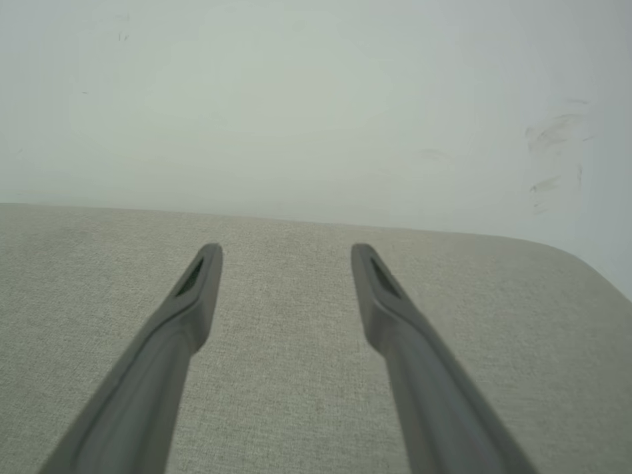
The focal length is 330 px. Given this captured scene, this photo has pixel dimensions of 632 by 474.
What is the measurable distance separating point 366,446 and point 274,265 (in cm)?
20.4

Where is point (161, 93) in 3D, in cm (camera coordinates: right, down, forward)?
(-28.5, -26.7, 57.0)

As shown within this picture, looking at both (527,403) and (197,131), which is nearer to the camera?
(527,403)

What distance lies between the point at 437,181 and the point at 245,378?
516mm

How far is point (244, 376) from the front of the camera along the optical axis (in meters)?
0.246

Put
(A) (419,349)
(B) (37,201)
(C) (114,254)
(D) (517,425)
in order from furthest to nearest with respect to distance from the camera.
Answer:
(B) (37,201), (C) (114,254), (D) (517,425), (A) (419,349)

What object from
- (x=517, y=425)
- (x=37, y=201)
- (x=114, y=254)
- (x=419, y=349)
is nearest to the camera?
(x=419, y=349)

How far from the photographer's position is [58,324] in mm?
273

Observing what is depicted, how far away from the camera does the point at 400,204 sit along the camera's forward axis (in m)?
0.652

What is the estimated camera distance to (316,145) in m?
0.604

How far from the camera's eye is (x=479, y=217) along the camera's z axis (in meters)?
0.654

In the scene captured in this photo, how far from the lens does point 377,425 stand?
22.6 centimetres

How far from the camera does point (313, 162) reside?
62.0 centimetres

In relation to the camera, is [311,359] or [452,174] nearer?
[311,359]

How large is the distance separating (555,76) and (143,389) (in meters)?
0.683

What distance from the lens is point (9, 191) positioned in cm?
70.1

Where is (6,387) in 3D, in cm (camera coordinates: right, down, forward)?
(-23.8, 11.7, 22.0)

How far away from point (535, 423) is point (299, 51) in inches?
21.93

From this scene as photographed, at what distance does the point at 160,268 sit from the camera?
1.153 ft

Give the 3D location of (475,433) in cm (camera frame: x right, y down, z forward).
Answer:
(2.7, 3.3, 5.7)

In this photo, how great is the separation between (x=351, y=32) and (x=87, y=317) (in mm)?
535

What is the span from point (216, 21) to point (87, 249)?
1.355ft

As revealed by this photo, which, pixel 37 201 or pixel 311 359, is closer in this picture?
pixel 311 359
